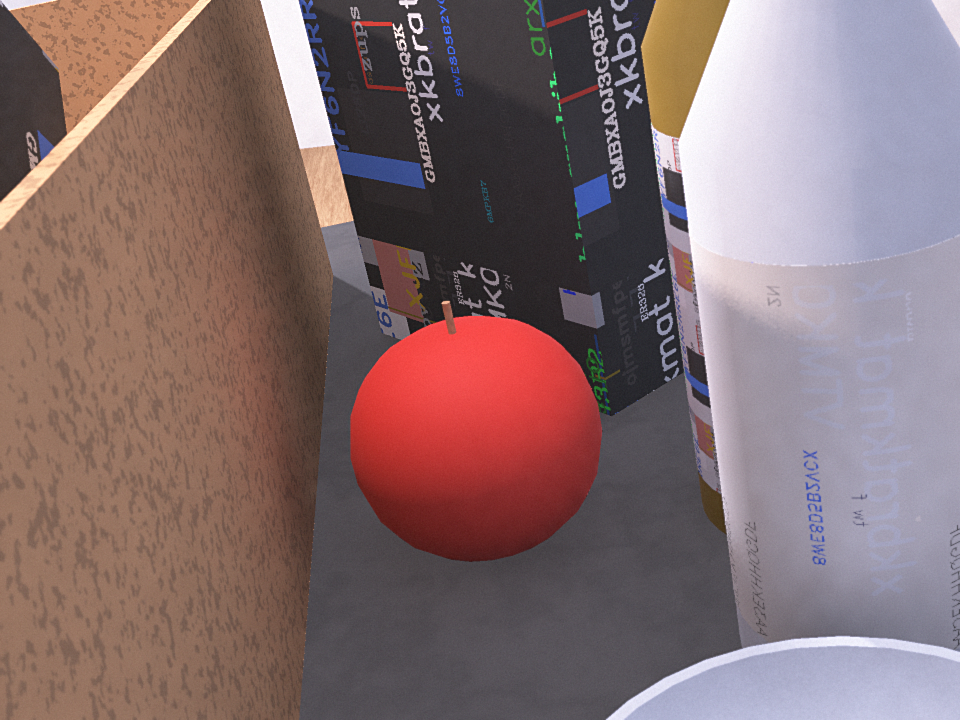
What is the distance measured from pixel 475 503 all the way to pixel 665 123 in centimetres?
11.9

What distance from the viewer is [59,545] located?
0.183 metres

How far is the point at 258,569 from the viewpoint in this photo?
316mm

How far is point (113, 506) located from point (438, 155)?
0.277 metres

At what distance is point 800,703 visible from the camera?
26.1cm

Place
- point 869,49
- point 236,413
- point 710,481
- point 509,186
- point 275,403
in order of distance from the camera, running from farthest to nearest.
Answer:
point 509,186 > point 275,403 > point 710,481 > point 236,413 > point 869,49

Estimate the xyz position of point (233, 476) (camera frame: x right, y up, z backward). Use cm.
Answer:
(-6.5, -3.1, -31.0)

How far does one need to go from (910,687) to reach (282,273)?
294 mm

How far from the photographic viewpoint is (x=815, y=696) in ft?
0.856

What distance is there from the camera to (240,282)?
0.377 meters

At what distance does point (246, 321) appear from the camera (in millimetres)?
373

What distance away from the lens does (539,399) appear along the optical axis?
13.47 inches

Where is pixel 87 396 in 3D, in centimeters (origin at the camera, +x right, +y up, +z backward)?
(-7.0, -0.7, -21.0)

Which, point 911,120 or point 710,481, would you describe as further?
point 710,481

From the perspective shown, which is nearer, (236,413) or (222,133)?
(236,413)

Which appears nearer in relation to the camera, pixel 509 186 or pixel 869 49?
pixel 869 49

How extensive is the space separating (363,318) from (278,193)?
98 mm

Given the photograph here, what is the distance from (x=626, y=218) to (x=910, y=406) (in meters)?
0.191

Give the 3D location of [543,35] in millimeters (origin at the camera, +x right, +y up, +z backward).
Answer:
(21, 107, -387)

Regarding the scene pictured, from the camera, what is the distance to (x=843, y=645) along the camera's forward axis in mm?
258

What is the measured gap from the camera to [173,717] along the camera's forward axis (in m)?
0.220

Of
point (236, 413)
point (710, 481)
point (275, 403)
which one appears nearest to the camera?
point (236, 413)

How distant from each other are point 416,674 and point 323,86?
27.6 centimetres
